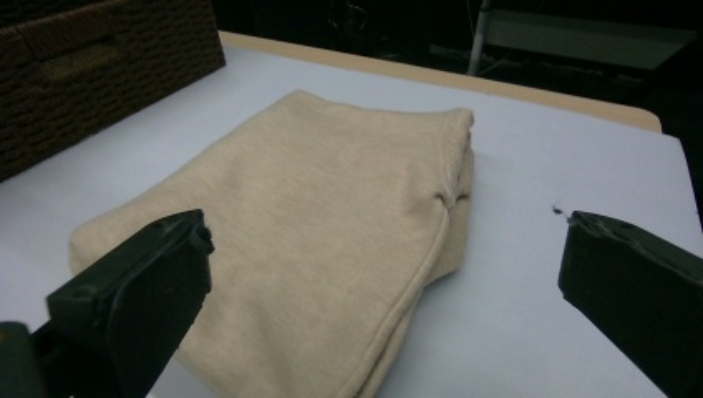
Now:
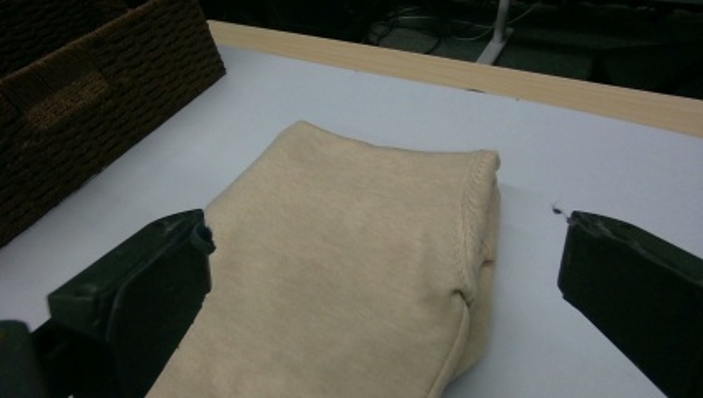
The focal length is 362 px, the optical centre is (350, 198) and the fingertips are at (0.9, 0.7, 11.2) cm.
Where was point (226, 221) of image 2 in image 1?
[230, 152]
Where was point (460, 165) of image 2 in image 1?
[440, 118]
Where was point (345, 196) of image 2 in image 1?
[339, 140]
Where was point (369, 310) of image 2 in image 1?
[359, 221]
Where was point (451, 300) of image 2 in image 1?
[434, 202]
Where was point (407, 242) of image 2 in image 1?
[394, 171]
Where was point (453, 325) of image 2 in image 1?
[435, 223]
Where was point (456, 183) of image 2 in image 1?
[437, 130]
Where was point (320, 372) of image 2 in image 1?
[314, 266]
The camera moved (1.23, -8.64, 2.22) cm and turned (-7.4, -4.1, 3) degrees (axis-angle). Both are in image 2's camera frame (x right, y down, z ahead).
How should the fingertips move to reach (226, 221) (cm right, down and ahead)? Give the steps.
Match in image 1: (230, 152)
Lens distortion: small
Corrected for the turn = (230, 152) rotated by (7.4, 4.1, -3) degrees = (252, 111)
Disparity in y = 111 − 221 = -110 px
Pixels from centre = 111 − 198 = -87 px
Depth = (focal length × move down − pixels from centre × move ahead) / disparity = (362 × (-8.64) − (-87) × 2.22) / (-110) = (-3127.68 − (-193.14)) / (-110) = -2934.54 / (-110) = 26.7 cm
Right of the camera = (x − centre x) × depth / focal length = (226 − 350) × 26.7 / 362 = -9.1 cm
Down from the camera = (y − centre y) × depth / focal length = (221 − 198) × 26.7 / 362 = 1.7 cm
Offset = (right, down, depth) − fingertips = (-9.1, 1.7, 26.7) − (0.9, 0.7, 11.2) = (-10.0, 1.0, 15.5) cm
Between the fingers? no
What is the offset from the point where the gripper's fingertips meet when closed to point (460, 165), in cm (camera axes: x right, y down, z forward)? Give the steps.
Match in image 1: (440, 118)
Lens distortion: small
Corrected for the turn = (440, 118) rotated by (7.4, 4.1, -3) degrees = (466, 59)
Disparity in y = 59 − 165 = -106 px
Pixels from centre = 59 − 198 = -139 px
Depth = (focal length × move down − pixels from centre × move ahead) / disparity = (362 × (-8.64) − (-139) × 2.22) / (-106) = (-3127.68 − (-308.58)) / (-106) = -2819.1 / (-106) = 26.6 cm
Right of the camera = (x − centre x) × depth / focal length = (460 − 350) × 26.6 / 362 = 8.1 cm
Down from the camera = (y − centre y) × depth / focal length = (165 − 198) × 26.6 / 362 = -2.4 cm
Offset = (right, down, depth) − fingertips = (8.1, -2.4, 26.6) − (0.9, 0.7, 11.2) = (7.2, -3.1, 15.4) cm
Between the fingers? no
